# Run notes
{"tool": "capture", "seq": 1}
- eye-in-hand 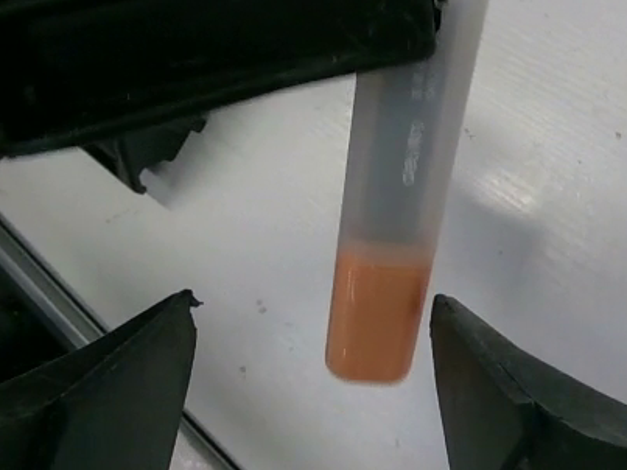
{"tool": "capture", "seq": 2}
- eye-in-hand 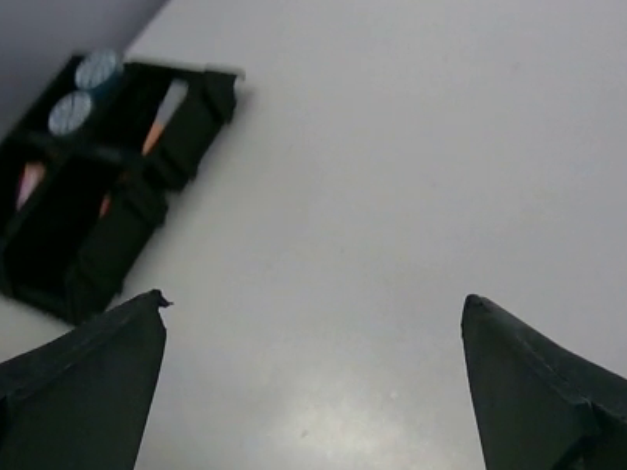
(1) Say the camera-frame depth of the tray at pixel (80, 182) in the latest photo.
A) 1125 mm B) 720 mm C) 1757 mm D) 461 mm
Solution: B
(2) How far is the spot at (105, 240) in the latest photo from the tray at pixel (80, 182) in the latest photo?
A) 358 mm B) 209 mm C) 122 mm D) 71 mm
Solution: C
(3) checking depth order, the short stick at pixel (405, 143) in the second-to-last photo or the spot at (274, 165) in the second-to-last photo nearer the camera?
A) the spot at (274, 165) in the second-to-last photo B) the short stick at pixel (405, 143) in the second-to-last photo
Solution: B
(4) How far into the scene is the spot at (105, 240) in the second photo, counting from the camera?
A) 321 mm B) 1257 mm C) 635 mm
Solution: C
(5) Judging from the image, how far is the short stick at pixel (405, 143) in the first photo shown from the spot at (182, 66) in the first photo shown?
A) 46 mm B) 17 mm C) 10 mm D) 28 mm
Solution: A
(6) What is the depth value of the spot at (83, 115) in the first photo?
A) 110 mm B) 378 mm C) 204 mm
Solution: A
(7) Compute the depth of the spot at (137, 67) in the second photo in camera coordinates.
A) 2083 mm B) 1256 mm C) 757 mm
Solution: C
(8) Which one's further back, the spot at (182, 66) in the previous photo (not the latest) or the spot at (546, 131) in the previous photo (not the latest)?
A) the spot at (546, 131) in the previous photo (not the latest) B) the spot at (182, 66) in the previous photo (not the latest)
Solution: A
